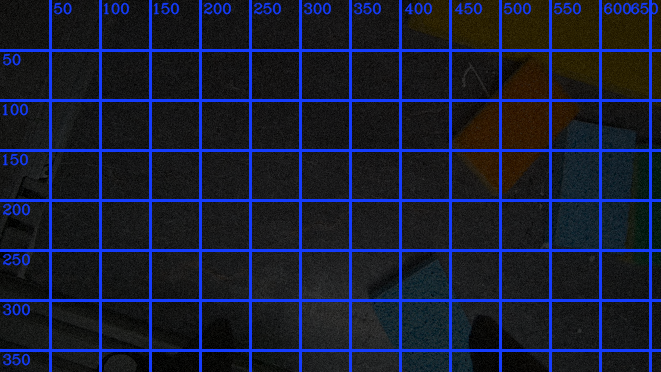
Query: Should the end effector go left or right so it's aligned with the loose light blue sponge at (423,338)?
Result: right
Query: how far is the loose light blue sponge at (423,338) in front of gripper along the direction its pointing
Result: 4.2 in
